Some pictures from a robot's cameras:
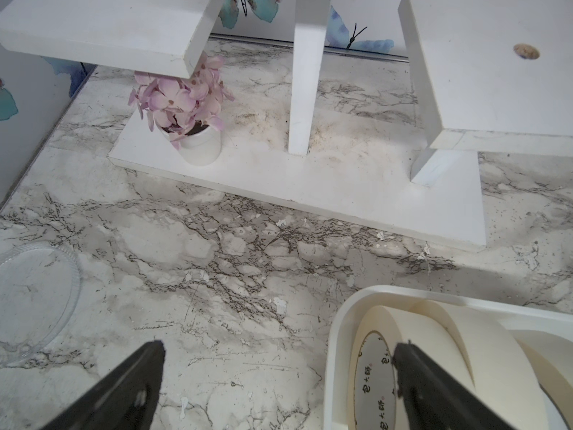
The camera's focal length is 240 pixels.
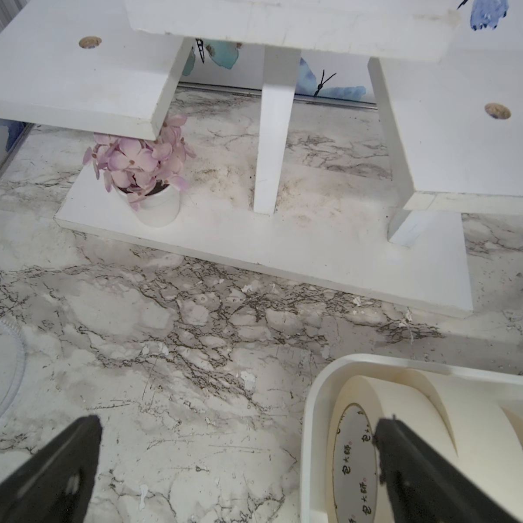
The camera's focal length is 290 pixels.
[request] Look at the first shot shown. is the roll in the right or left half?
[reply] Right
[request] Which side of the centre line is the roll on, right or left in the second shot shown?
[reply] Right
